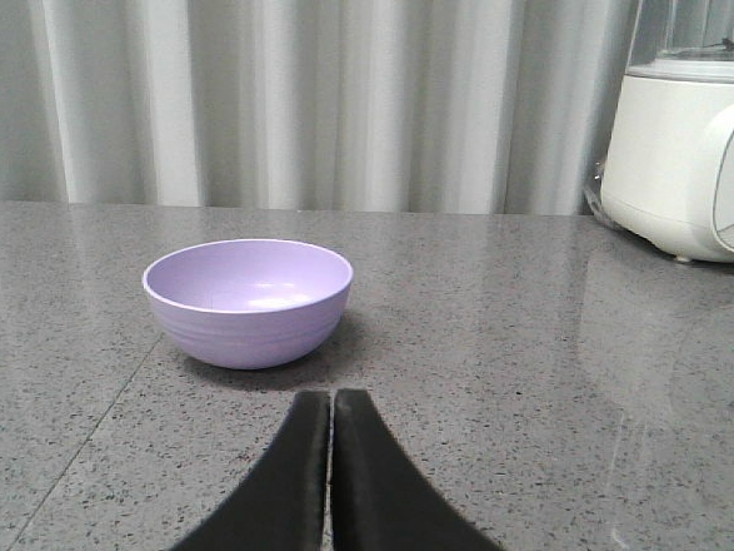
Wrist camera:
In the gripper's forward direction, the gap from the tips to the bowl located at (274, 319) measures 21.0 cm.
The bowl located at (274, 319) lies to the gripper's left.
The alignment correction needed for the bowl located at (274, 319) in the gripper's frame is 3.0 cm to the left and 7.2 cm down.
